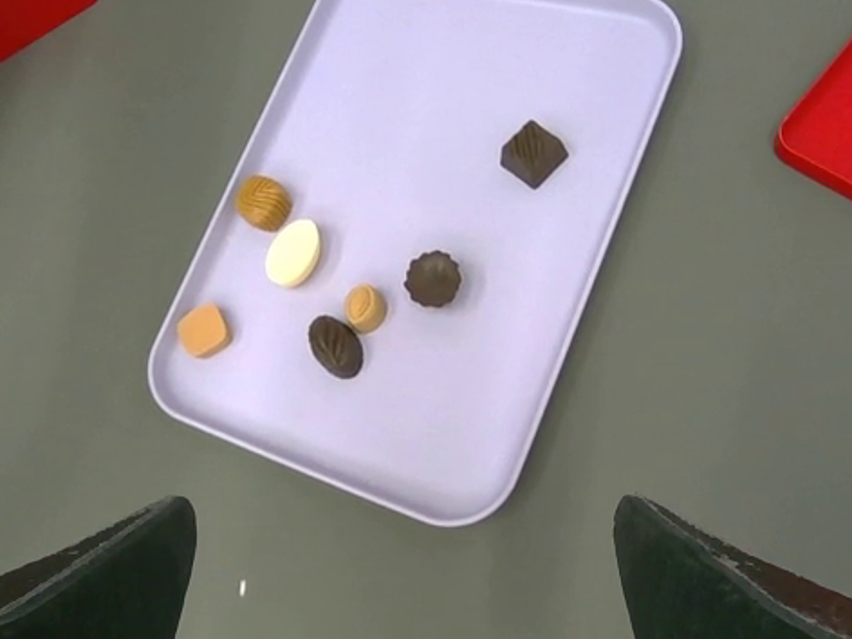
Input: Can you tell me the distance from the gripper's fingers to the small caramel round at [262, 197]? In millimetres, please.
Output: It's 304 millimetres.
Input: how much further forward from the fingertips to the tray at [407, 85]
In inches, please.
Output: Estimated 13.2 inches.
